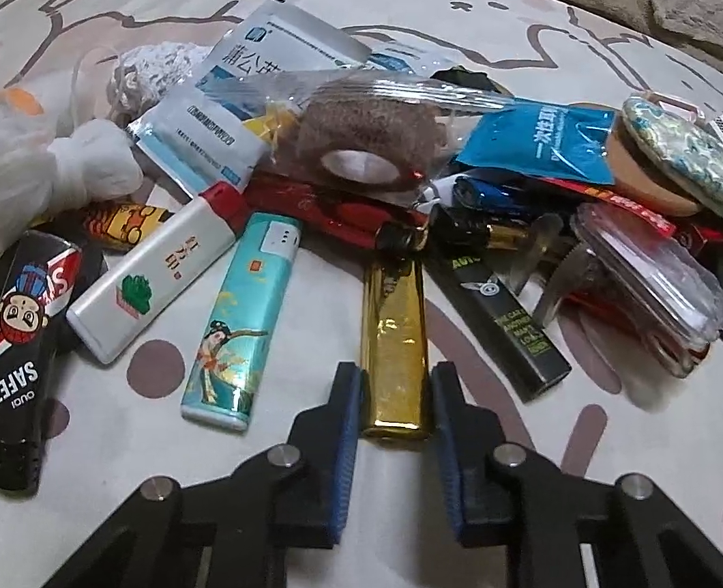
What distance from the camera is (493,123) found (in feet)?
0.56

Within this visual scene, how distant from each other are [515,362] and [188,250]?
0.12m

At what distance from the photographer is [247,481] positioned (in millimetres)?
73

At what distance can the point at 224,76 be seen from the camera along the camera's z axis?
0.537 feet

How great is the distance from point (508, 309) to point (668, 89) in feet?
1.27

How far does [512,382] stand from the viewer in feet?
0.42

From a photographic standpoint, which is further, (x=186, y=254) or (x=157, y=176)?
(x=157, y=176)

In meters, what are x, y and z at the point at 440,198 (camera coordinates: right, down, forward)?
(0.030, -0.036, 0.155)

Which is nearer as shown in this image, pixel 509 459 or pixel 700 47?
pixel 509 459

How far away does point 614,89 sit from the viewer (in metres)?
0.28

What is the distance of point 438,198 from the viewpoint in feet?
0.51

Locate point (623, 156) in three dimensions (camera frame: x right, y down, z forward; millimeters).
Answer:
(126, -65, 166)

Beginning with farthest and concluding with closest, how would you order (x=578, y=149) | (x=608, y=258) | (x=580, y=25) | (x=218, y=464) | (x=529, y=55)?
(x=580, y=25) > (x=529, y=55) > (x=578, y=149) > (x=608, y=258) > (x=218, y=464)

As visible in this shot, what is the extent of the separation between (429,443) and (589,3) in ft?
2.21

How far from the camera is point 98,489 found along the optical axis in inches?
3.67

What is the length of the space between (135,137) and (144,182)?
21mm

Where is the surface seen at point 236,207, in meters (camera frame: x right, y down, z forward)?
(-0.048, -0.032, 0.151)

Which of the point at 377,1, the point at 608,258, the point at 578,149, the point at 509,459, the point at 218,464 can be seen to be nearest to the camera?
the point at 509,459

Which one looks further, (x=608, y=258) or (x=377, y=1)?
(x=377, y=1)

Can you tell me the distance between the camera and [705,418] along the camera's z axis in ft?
0.39

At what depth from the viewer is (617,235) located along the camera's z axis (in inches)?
4.99

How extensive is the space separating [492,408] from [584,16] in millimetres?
547

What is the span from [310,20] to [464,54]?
156 mm
